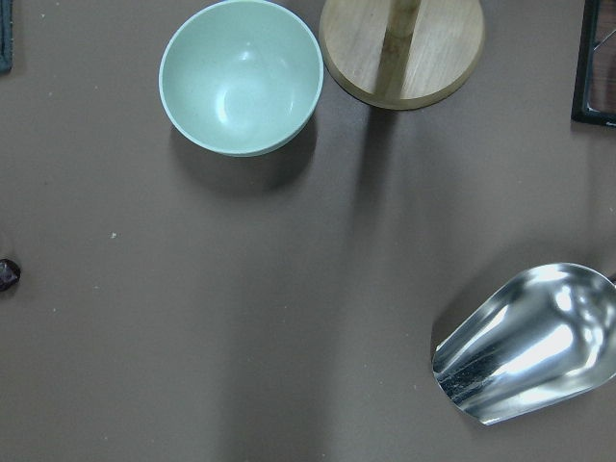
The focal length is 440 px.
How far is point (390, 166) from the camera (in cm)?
39.4
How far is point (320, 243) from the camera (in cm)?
38.9
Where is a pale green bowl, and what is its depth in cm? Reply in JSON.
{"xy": [241, 76], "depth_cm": 40.7}
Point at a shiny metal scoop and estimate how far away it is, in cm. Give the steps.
Position in the image: (535, 346)
Endpoints: (507, 283), (552, 403)
Apparent span = √((552 − 507)² + (403 − 283)²) = 128 px
Real span ≈ 9.6 cm
Depth = focal length × real span ÷ apparent span = 440 × 9.6 ÷ 128 = 33.0 cm
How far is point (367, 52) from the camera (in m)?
0.401
